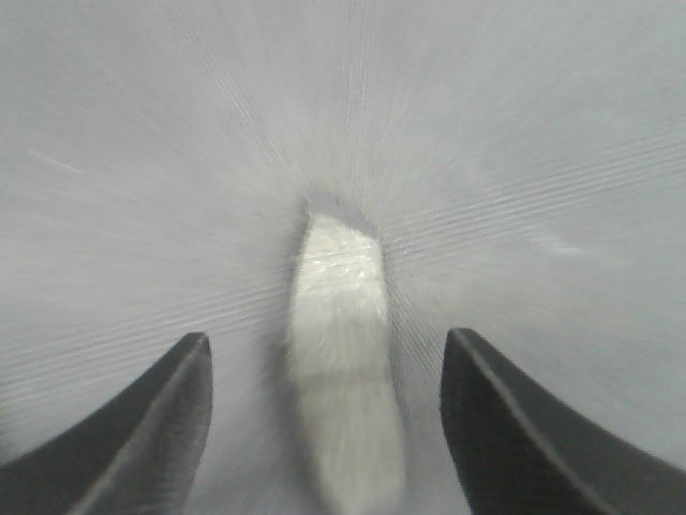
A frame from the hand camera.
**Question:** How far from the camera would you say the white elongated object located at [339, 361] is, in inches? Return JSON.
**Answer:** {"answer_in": 7.4}

